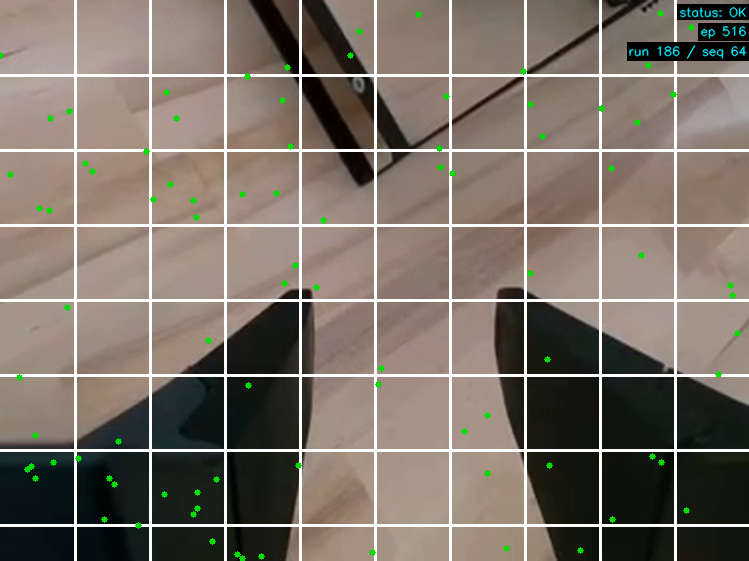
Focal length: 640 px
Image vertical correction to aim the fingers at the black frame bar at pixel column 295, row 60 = up
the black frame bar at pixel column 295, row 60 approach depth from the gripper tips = 22 centimetres
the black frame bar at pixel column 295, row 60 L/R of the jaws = left
